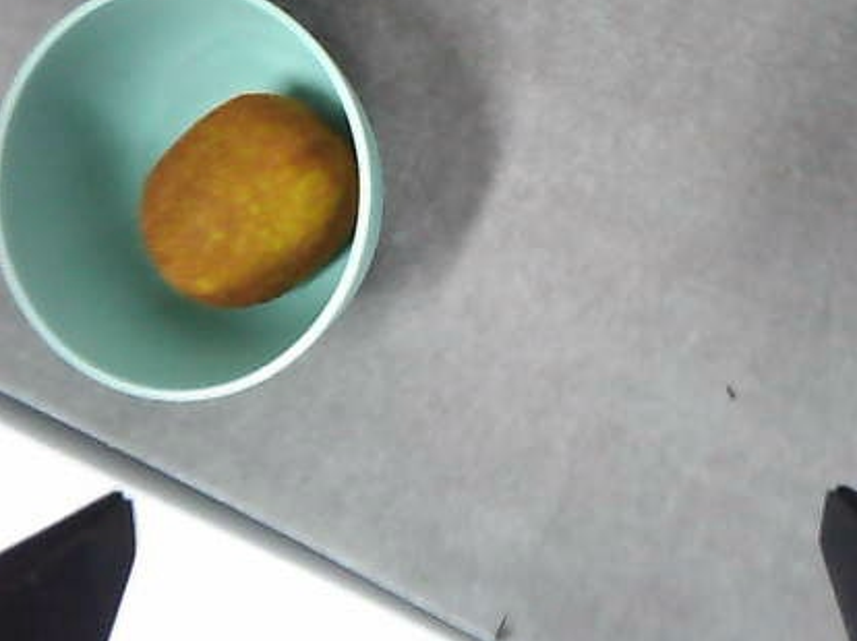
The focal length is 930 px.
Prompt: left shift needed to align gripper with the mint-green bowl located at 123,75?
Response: Yes.

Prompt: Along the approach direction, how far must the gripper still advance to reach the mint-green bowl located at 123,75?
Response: 19.6 cm.

